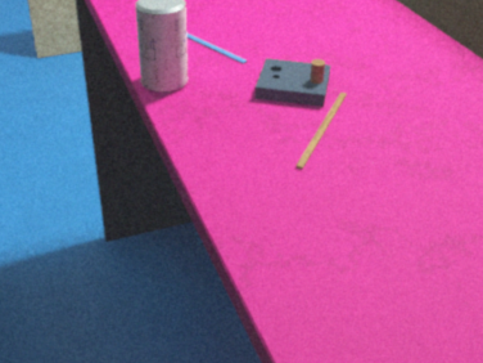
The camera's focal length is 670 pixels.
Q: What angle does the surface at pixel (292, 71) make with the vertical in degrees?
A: 90
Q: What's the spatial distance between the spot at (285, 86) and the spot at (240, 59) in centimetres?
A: 12.1
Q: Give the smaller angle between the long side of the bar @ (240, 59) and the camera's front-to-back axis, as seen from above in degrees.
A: 47
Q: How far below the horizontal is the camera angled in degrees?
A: 38
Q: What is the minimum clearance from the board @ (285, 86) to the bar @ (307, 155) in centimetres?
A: 1.1
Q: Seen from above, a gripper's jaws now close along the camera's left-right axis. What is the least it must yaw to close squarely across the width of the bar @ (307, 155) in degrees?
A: 22
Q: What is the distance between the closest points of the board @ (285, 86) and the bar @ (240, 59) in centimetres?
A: 3.4
